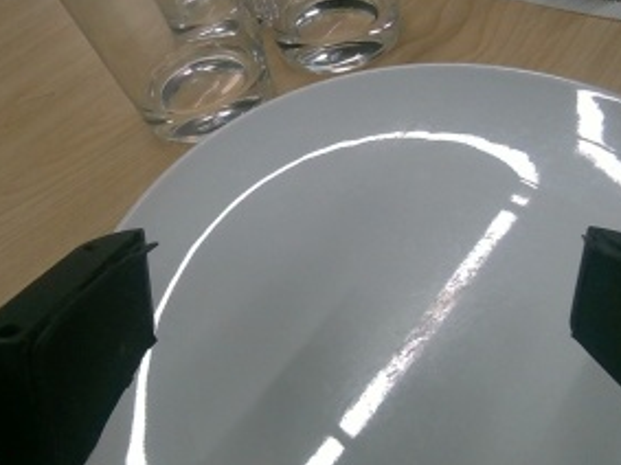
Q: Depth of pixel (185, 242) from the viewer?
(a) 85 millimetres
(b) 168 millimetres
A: b
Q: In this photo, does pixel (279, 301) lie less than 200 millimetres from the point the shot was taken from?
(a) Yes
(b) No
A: a
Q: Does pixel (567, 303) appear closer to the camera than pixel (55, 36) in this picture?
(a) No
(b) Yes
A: b
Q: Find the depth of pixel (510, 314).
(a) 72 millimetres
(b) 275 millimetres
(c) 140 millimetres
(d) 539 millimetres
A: c
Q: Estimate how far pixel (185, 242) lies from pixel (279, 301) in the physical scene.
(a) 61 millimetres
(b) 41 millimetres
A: b
